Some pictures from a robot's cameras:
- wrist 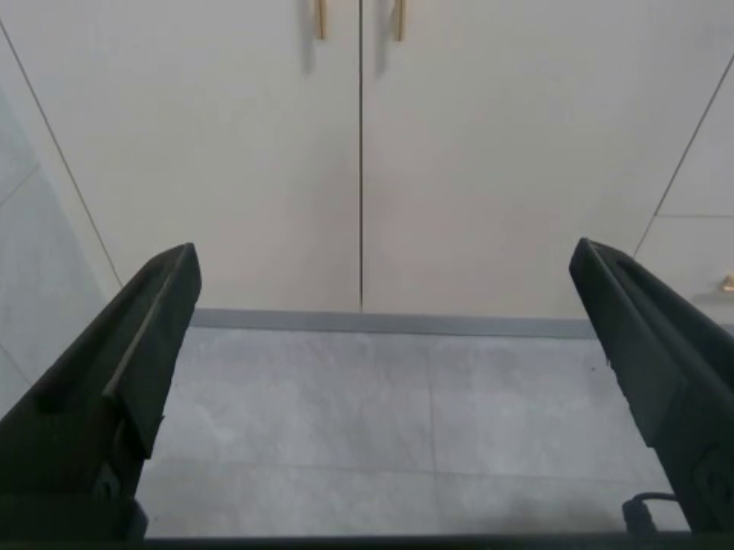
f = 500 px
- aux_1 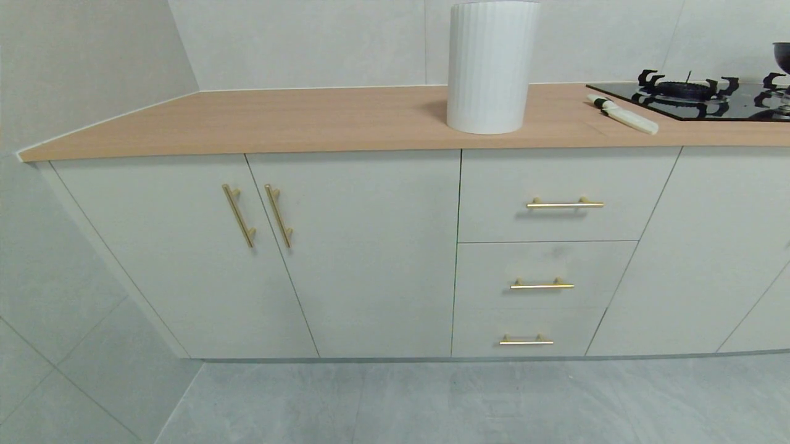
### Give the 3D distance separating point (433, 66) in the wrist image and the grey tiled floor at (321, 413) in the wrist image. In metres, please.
Around 0.568 m.

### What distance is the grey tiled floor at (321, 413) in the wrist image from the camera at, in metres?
Around 0.839 m.

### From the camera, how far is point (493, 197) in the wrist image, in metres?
Around 0.686 m.

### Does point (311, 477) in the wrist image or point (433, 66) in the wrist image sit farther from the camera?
Point (311, 477) in the wrist image.

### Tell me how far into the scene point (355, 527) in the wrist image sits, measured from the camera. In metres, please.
Around 0.706 m.

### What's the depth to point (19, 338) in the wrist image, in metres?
Around 0.619 m.

